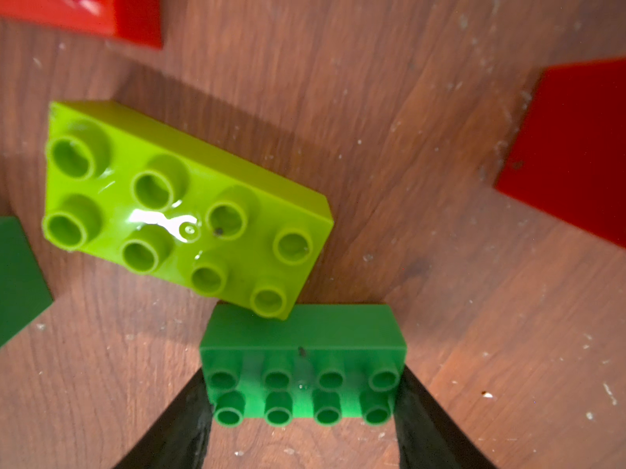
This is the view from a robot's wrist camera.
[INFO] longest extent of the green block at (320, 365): 6 cm
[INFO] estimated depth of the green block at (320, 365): 8 cm
